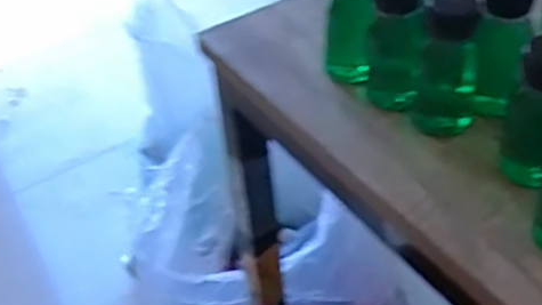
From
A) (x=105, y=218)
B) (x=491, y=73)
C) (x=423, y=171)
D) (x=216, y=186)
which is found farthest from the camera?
(x=105, y=218)

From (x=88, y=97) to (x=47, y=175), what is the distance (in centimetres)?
20.3

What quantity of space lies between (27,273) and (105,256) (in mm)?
188

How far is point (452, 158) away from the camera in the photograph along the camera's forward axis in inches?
18.18

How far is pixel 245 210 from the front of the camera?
28.04 inches

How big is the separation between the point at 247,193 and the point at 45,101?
115.3 centimetres

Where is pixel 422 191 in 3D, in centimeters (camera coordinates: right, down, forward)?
(9.2, 2.4, 43.5)

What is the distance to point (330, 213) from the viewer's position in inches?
35.05

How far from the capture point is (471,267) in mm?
394

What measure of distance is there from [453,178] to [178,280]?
0.466m

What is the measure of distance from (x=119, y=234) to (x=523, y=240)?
4.095ft

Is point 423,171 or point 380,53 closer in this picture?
point 423,171

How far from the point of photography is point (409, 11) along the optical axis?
459 mm

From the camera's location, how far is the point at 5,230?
1614 mm

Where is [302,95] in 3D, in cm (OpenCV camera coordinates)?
(2.4, -4.3, 53.8)

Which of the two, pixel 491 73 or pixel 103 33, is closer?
pixel 491 73

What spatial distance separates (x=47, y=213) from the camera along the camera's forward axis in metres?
1.597

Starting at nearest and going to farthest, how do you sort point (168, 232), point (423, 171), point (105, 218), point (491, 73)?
point (423, 171) → point (491, 73) → point (168, 232) → point (105, 218)

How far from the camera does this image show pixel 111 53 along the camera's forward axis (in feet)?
5.382

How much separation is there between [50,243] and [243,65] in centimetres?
117.4

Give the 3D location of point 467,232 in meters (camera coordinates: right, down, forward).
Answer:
(0.114, 0.046, 0.415)

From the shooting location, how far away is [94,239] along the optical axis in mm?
1582
